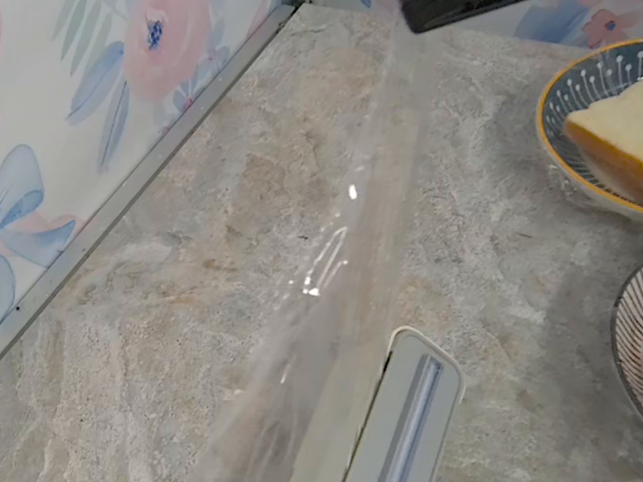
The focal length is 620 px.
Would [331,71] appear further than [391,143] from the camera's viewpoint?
Yes

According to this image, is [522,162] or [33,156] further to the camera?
[522,162]

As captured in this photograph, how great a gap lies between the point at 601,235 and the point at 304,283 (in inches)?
8.45

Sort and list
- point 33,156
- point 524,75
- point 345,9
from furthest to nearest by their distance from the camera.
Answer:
point 345,9 > point 524,75 > point 33,156

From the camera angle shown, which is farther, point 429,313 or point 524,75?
point 524,75

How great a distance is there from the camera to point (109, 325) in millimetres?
482

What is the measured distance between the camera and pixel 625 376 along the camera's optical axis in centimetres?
43.9

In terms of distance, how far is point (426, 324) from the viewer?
504mm

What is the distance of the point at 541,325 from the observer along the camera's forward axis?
509mm

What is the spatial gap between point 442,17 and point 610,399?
33.5cm

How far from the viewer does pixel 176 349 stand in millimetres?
473

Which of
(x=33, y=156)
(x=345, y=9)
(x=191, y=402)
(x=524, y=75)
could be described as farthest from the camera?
(x=345, y=9)

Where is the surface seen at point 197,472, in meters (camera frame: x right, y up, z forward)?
(-0.081, -0.147, 0.409)

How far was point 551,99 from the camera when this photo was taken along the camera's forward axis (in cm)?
61.5

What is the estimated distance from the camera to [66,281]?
1.675ft

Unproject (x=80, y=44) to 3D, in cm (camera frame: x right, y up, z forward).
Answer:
(-19.8, 15.7, 50.7)

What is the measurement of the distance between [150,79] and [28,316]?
256 millimetres

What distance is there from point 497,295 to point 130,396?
0.277 meters

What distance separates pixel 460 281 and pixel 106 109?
327mm

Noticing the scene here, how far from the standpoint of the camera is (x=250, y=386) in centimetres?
45.5

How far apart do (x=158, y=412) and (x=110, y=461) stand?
49mm

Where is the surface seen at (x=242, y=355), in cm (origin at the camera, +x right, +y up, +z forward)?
(-5.9, -8.1, 47.3)

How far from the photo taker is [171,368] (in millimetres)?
461
